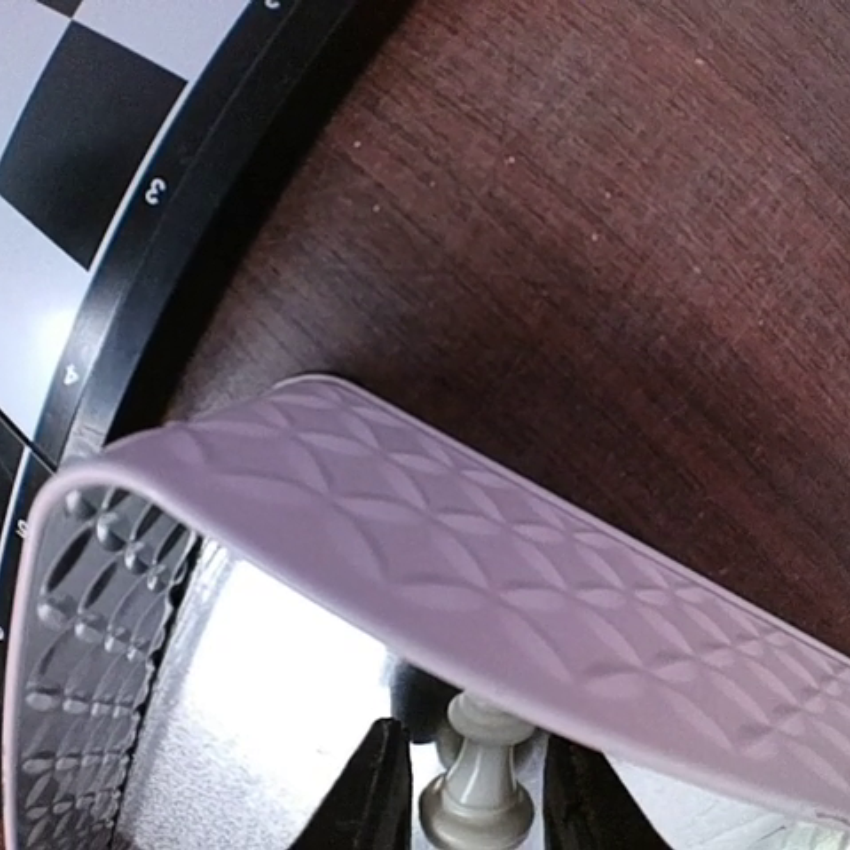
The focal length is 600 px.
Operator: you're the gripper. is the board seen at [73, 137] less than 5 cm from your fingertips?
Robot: no
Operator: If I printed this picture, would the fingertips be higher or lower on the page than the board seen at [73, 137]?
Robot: lower
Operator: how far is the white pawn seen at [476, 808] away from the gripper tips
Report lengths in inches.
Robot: 0.5 in
